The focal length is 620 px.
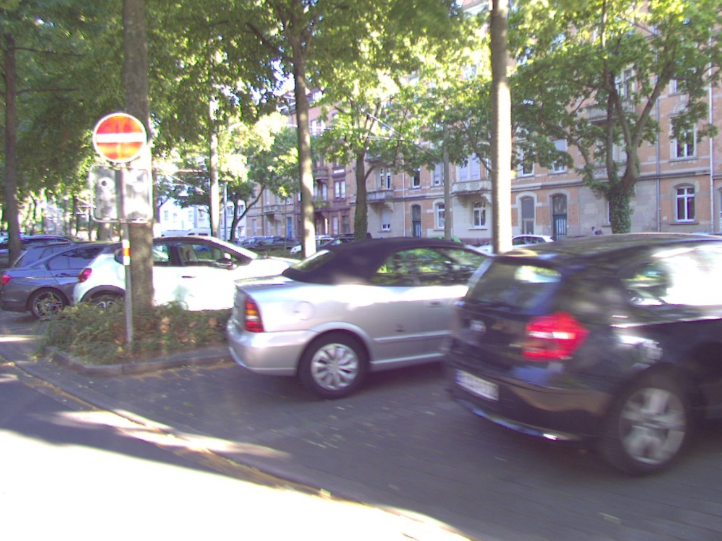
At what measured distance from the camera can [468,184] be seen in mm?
47203

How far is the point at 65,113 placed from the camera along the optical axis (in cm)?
2277

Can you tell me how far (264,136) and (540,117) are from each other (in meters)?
26.8

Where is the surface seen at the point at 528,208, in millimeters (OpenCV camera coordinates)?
(12314, -4416, 44142)

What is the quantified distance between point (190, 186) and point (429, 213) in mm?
24099

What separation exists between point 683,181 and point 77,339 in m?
34.5

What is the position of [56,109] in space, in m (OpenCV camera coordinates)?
(-10.63, -5.57, 22.85)

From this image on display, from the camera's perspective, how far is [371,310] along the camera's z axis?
566 centimetres

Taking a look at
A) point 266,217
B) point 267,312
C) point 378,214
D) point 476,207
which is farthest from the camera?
point 266,217

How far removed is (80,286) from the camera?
10347 mm

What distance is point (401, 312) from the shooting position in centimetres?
575

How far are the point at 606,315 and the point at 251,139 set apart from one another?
47174 mm

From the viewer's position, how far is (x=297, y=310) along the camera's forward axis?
5547mm

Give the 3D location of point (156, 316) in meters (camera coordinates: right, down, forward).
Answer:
(-2.57, 0.56, 8.20)

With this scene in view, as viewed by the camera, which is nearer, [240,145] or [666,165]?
[666,165]

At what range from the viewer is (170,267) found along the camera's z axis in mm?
10448

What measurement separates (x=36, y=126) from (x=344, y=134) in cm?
1376

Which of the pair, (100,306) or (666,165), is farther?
(666,165)

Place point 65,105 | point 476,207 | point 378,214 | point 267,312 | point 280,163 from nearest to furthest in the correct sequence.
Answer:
point 267,312 < point 65,105 < point 476,207 < point 280,163 < point 378,214

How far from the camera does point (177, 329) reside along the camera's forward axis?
316 inches

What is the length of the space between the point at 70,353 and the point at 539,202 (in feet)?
127

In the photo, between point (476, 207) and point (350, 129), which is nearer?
point (350, 129)

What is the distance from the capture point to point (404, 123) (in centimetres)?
3151
